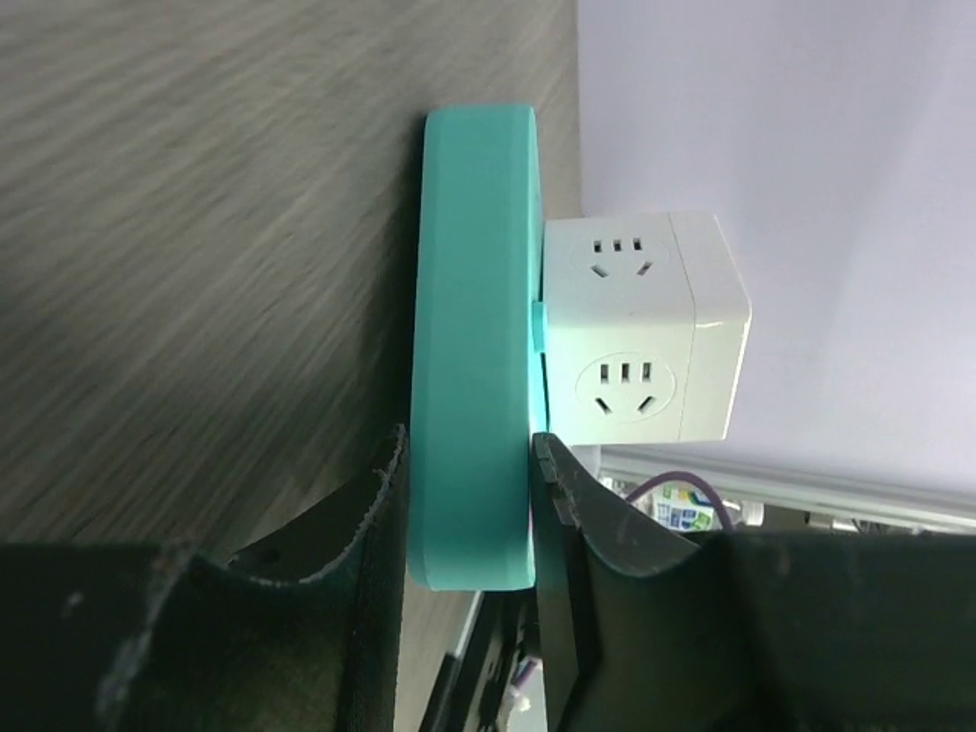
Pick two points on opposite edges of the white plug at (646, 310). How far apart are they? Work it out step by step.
Real size ≈ 7.7 cm
Opposite edges: (643, 215), (651, 442)
Apparent size = √((651 - 643)² + (442 - 215)²) = 227 px
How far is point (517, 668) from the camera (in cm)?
35.3
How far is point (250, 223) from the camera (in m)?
0.112
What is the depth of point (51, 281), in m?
0.078
